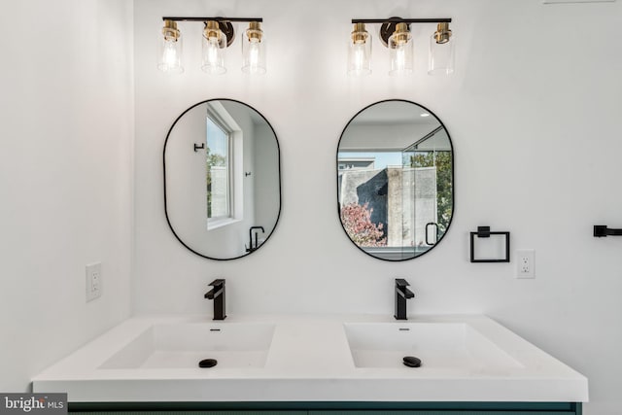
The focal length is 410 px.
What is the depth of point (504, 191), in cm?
173.0
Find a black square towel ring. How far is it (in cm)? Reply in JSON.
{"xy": [487, 235], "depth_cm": 171.5}
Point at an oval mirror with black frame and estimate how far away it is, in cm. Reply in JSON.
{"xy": [222, 179], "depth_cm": 176.1}
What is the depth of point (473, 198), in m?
1.74
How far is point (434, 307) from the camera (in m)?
1.74
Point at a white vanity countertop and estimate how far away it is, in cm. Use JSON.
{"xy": [313, 369], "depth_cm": 124.9}
